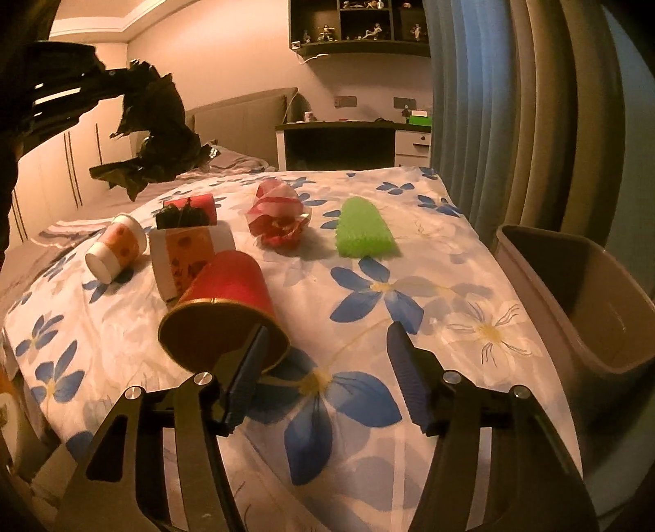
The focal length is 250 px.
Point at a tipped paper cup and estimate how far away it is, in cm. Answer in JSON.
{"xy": [117, 248], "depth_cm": 24.5}
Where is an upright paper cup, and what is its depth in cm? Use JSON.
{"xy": [188, 258], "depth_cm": 20.2}
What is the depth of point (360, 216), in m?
0.321
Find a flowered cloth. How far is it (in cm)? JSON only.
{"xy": [369, 262], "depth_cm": 27.2}
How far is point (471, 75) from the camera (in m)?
0.522
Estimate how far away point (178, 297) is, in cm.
22.2
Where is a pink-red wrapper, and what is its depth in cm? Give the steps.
Position in the image: (278, 219)
Edge pixels: (263, 245), (292, 187)
Size in pixels = √((292 - 263)² + (245 - 187)²) = 65 px
True size ≈ 7.9 cm
Distance = focal length × true size / size in pixels = 250 × 7.9 / 65 = 30.4 cm
